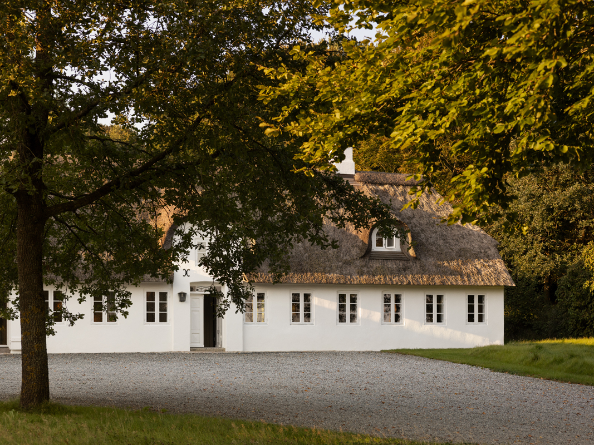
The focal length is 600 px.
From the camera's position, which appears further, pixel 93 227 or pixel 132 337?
pixel 132 337

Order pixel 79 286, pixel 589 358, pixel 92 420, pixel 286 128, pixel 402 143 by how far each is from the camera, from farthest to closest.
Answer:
pixel 79 286, pixel 589 358, pixel 92 420, pixel 286 128, pixel 402 143

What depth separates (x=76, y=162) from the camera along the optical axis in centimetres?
1120

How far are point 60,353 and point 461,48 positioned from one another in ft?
58.5

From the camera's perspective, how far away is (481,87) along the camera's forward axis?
5.34 metres

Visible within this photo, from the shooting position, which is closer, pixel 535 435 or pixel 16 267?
pixel 535 435

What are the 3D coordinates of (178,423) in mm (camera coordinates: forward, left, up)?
(7734, 1516, -2566)

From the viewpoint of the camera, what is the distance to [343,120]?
573 centimetres

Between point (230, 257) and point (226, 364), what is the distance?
7.14 meters

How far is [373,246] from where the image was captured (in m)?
22.8

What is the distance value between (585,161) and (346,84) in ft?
8.27

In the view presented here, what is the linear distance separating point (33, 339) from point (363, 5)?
682 centimetres

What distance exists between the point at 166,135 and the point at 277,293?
13.0 m

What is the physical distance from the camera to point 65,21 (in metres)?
8.02

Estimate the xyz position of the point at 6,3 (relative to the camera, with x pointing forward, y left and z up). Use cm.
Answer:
(723, 347, 262)

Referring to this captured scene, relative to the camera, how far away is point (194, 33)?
24.7ft

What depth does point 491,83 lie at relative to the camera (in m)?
5.34

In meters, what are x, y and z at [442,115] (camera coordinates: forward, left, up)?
(5.61, -1.36, 0.99)

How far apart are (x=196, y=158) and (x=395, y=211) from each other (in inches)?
627

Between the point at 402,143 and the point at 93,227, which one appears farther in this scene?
the point at 93,227

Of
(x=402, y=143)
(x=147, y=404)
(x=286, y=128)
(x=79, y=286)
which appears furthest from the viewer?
(x=79, y=286)

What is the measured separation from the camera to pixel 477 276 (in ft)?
74.4

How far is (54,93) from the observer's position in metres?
8.16
